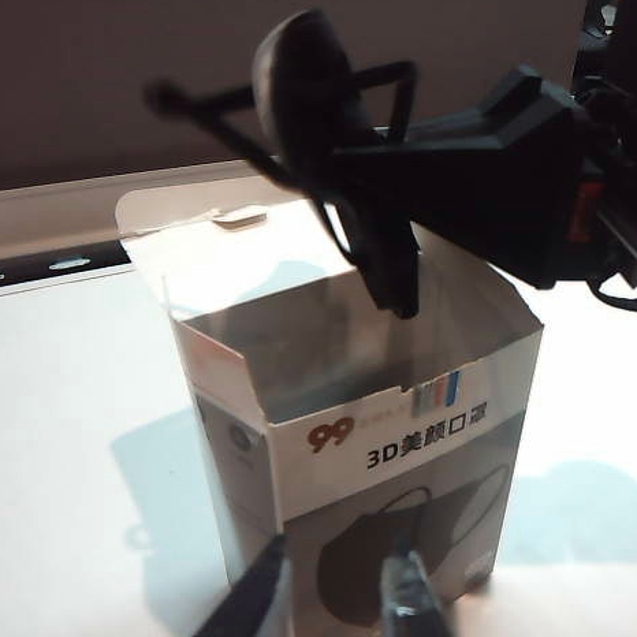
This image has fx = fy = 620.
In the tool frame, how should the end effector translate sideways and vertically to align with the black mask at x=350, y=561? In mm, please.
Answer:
Shift 12 mm to the left and 131 mm down.
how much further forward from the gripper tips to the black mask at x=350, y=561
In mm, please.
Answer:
About 106 mm, forward only.
